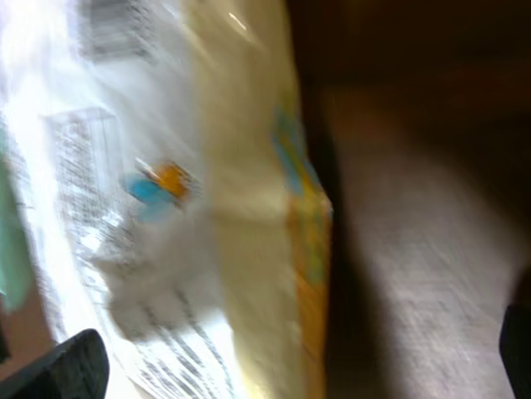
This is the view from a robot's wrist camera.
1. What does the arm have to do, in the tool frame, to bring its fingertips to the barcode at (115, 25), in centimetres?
left 4, up 7 and forward 3
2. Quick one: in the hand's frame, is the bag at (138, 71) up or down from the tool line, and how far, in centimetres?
up 6
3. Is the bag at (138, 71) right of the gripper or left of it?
left
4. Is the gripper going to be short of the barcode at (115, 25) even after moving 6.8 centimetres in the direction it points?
No
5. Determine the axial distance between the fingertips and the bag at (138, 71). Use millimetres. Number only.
28
